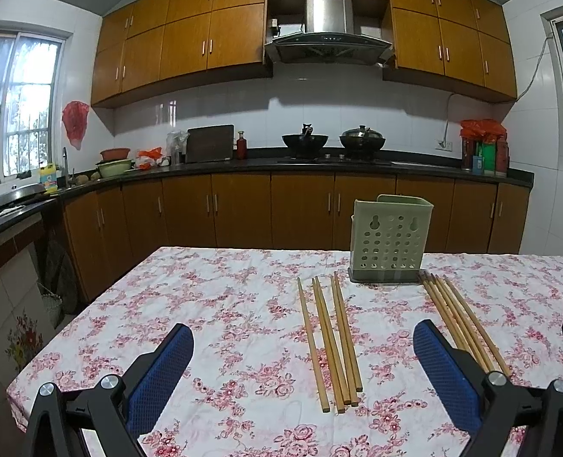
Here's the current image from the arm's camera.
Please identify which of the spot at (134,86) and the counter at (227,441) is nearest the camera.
the counter at (227,441)
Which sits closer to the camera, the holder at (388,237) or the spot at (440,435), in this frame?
the spot at (440,435)
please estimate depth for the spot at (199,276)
approximately 473mm
